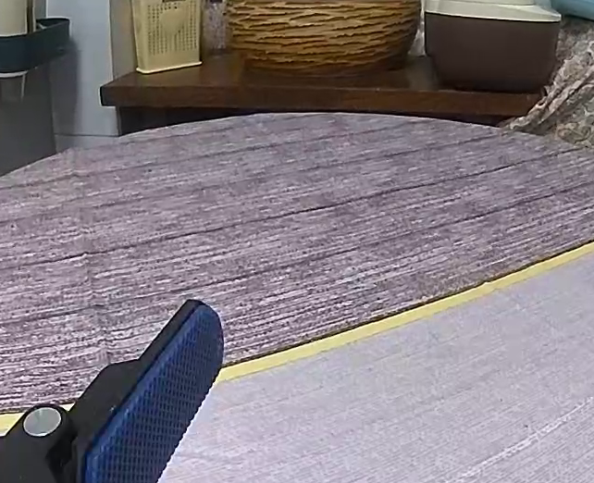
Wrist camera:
Tell me the distance from the camera to the spot at pixel column 258, row 247. Answer in inches. 17.0 inches.
From the spot at pixel column 271, row 304, how far is the spot at pixel column 264, row 136 in inches? 13.4 inches.
For my depth test, please say which of the spot at pixel column 264, row 136 and the spot at pixel column 539, row 324 is the farther object. The spot at pixel column 264, row 136.
In this picture, how far from the camera is the spot at pixel column 7, row 323 in inches? 13.4 inches.
Which one's further back, the spot at pixel column 262, row 342 or the spot at pixel column 266, row 475? The spot at pixel column 262, row 342.
Along the viewing direction, how far away is the spot at pixel column 271, row 304 in inches? 14.4 inches.
